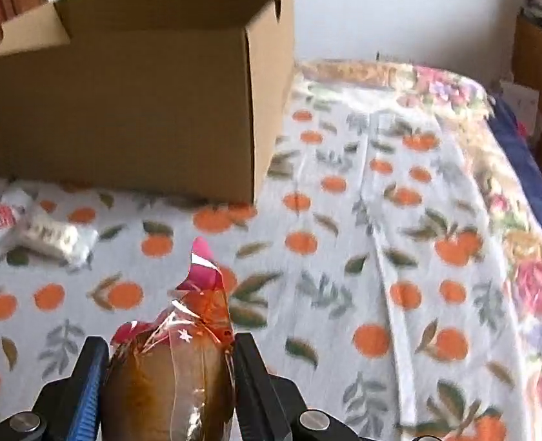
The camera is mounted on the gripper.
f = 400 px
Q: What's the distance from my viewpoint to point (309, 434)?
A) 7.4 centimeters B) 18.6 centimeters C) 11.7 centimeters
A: A) 7.4 centimeters
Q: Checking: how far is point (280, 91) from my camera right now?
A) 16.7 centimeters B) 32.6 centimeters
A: B) 32.6 centimeters
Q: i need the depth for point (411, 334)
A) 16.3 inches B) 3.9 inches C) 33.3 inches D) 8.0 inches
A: D) 8.0 inches
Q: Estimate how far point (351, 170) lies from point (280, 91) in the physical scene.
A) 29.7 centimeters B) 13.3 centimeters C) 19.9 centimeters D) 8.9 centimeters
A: D) 8.9 centimeters
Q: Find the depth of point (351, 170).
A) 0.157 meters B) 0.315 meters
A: B) 0.315 meters
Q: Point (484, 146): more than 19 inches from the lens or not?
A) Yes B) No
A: A) Yes
